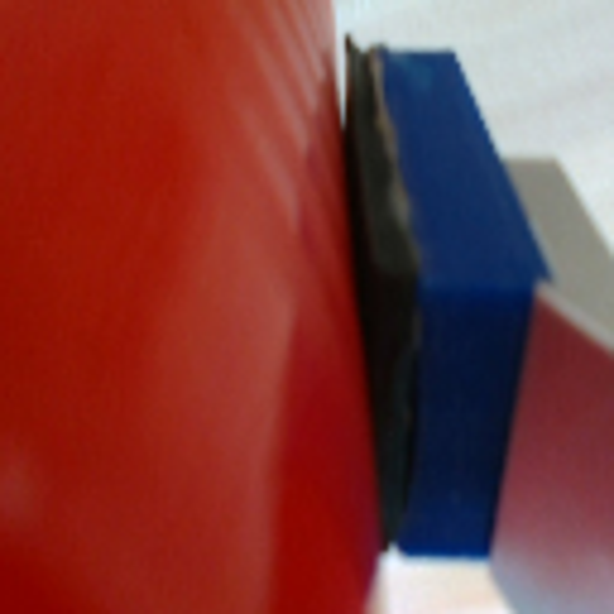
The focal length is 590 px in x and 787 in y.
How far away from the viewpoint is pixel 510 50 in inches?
7.97

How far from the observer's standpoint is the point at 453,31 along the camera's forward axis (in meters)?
0.20

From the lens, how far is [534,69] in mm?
204

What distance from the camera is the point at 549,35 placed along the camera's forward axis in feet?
0.66

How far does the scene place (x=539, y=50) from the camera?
7.93 inches
